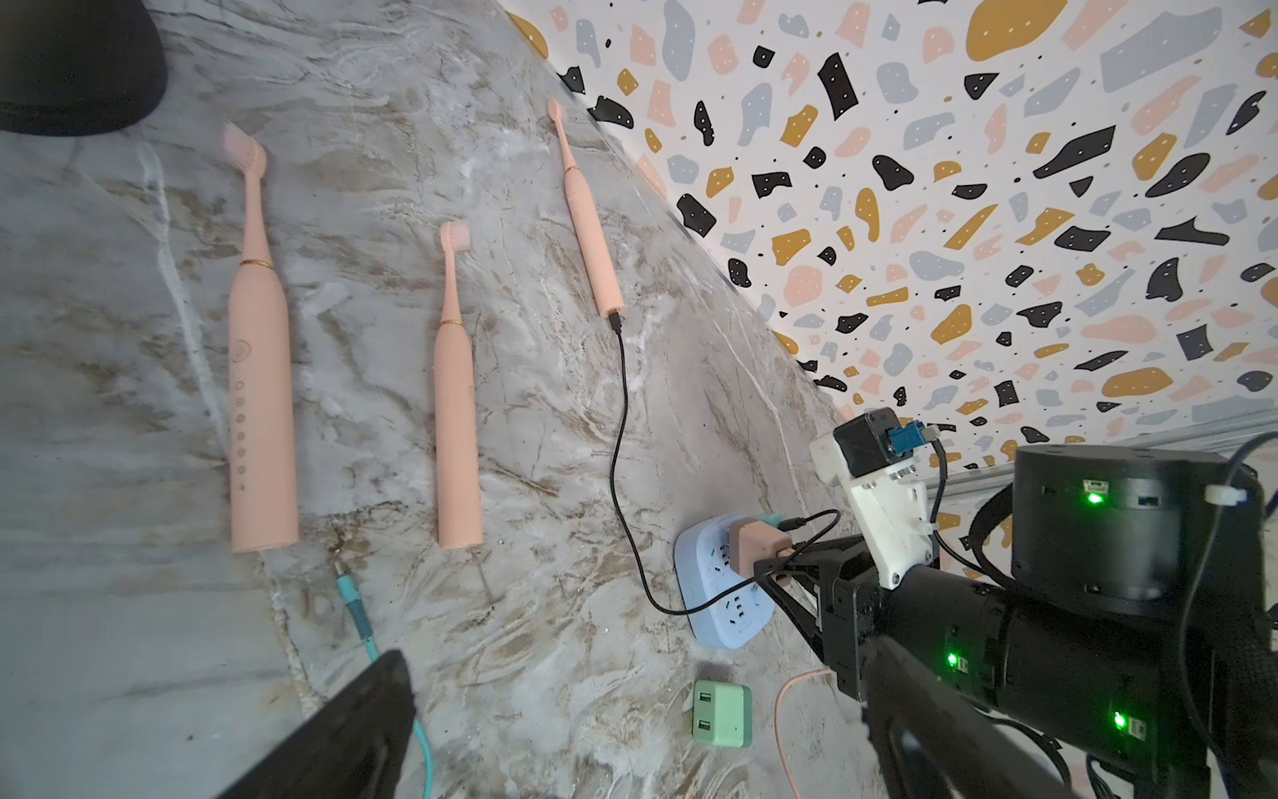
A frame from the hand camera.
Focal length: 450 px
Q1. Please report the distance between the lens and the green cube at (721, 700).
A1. about 0.352 m

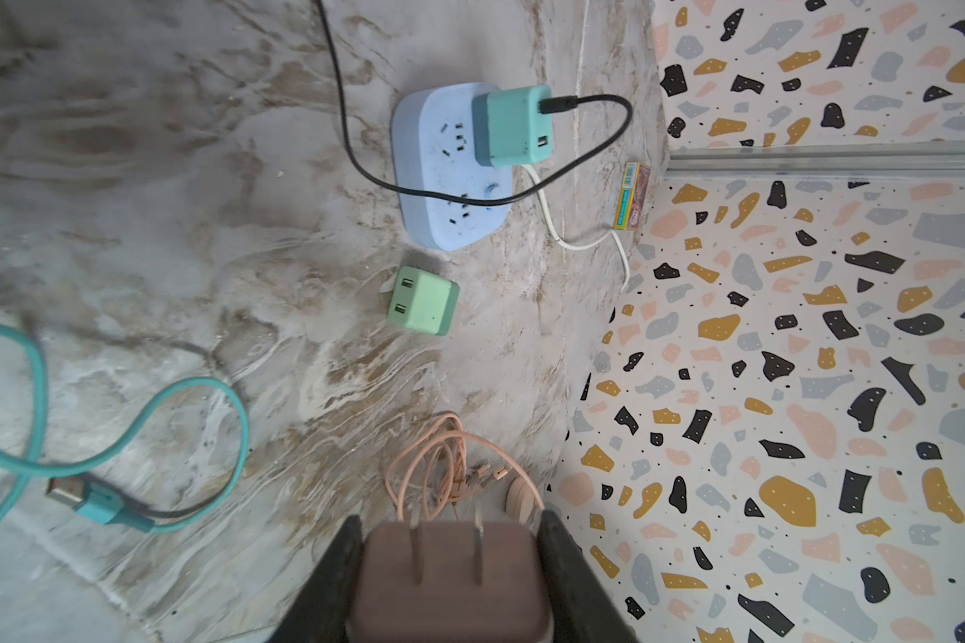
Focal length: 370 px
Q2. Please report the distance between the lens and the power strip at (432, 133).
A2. about 0.230 m

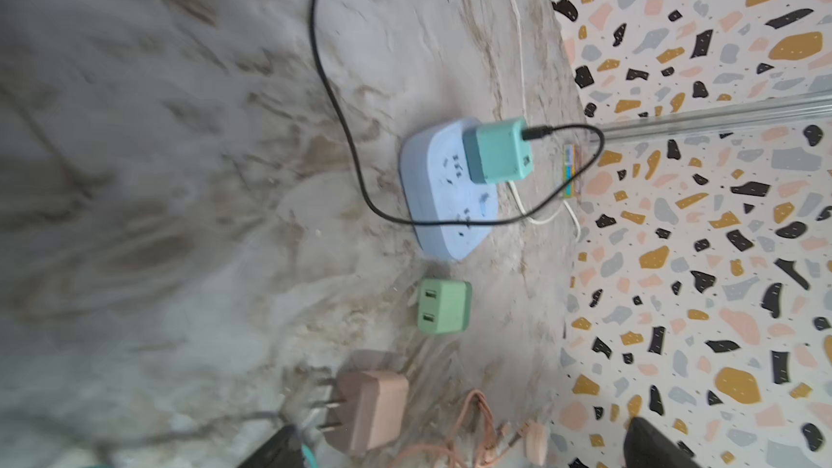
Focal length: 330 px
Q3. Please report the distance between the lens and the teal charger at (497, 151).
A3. about 0.246 m

